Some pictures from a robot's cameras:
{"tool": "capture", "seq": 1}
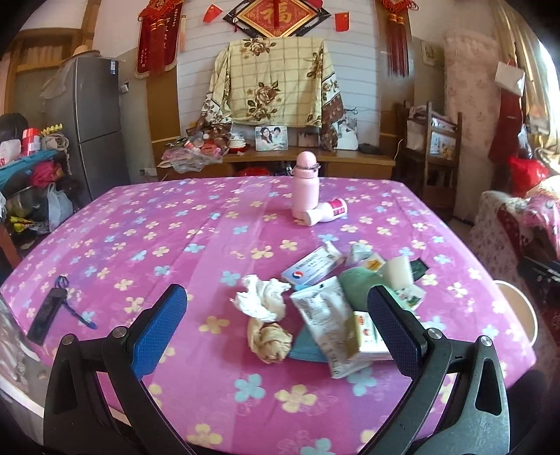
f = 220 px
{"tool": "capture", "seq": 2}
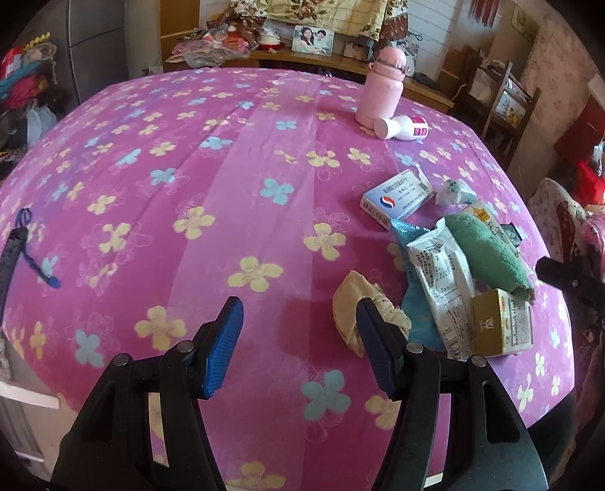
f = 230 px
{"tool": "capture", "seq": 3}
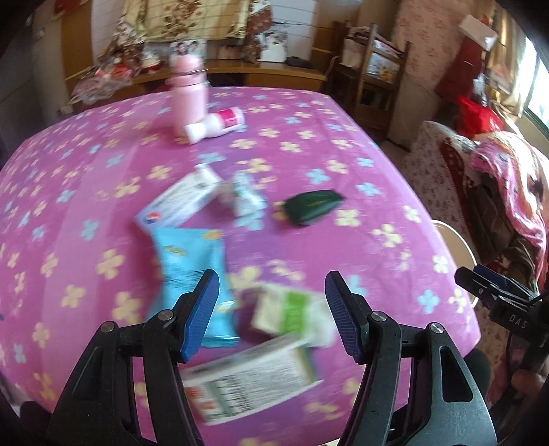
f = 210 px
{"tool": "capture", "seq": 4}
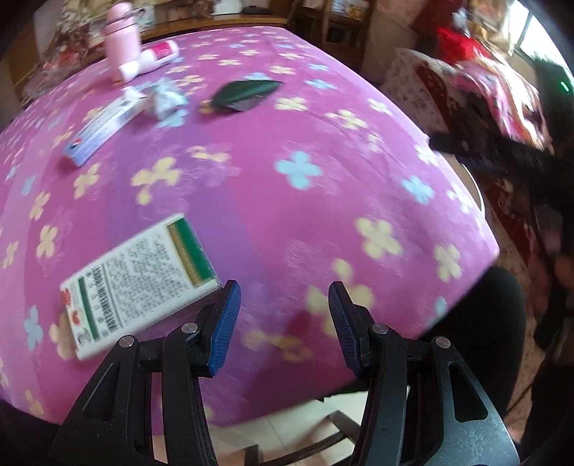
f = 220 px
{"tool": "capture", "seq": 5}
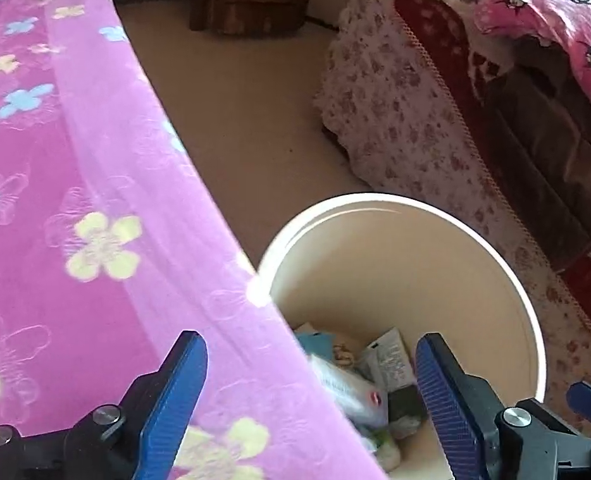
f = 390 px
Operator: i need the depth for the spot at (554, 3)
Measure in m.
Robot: approx. 0.372 m
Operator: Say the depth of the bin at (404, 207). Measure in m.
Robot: approx. 0.361 m
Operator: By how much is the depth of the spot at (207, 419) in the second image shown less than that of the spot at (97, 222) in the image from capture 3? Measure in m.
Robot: 0.112 m
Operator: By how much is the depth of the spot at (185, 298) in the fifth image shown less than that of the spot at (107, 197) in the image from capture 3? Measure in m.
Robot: 0.100 m
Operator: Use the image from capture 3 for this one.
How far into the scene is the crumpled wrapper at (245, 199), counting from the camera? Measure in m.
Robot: approx. 0.250 m
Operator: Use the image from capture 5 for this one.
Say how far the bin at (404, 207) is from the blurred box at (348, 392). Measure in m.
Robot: approx. 0.199 m
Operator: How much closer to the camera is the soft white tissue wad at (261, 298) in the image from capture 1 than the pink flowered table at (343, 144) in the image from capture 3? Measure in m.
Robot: 0.145 m
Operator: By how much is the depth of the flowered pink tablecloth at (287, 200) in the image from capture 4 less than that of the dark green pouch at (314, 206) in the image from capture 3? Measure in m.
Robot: 0.097 m
